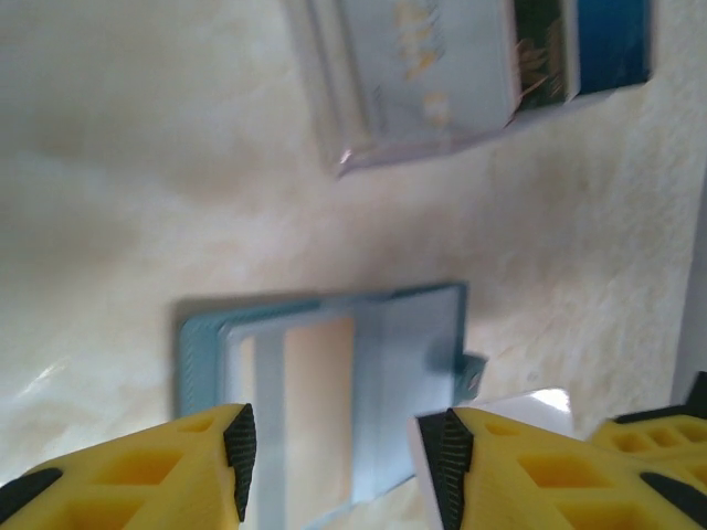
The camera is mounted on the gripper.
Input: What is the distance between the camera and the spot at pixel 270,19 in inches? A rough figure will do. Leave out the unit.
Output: 6
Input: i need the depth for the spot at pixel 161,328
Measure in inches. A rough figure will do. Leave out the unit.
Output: 6
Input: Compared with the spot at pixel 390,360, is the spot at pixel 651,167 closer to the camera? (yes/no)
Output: no
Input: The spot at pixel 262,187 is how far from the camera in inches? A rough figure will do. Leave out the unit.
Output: 6
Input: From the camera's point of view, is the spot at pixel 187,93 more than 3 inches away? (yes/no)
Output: yes
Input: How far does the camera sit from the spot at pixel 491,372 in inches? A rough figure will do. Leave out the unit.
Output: 11
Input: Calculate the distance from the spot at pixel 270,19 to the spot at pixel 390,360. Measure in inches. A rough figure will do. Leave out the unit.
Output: 6
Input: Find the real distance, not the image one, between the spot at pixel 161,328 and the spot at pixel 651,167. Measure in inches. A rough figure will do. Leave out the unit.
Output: 19
